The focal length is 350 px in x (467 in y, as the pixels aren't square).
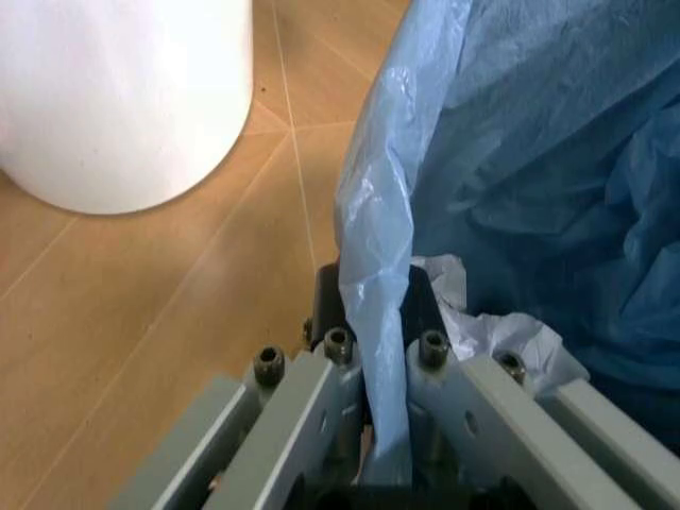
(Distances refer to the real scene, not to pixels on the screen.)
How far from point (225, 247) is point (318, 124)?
0.655 feet

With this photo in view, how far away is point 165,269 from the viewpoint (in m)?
0.423

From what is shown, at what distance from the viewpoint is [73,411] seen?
1.188ft

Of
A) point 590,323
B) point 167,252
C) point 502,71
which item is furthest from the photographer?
point 167,252

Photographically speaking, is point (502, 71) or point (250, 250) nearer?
point (502, 71)

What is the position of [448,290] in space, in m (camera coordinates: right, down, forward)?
(0.081, 0.019, 0.249)

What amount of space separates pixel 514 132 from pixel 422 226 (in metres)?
0.071

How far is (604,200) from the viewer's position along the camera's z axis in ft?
0.635

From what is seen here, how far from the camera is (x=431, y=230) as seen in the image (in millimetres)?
241

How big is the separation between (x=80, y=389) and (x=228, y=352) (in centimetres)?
15.6

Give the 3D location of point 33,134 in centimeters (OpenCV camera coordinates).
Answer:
(-28.8, -8.6, 32.4)

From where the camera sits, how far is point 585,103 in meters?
0.170

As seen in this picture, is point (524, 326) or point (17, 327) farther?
point (17, 327)

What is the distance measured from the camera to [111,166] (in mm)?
368

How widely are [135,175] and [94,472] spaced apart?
9.38 inches

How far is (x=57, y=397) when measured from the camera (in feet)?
1.192

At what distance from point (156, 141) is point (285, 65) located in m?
0.255

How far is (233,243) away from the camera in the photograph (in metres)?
0.448

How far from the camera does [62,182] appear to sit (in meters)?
0.379

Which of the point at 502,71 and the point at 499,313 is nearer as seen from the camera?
the point at 502,71

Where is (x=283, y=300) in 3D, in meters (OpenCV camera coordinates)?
(-0.068, 0.042, 0.436)

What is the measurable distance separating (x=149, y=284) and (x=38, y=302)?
4.56 inches

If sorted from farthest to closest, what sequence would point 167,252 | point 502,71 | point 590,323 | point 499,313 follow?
point 167,252, point 499,313, point 590,323, point 502,71
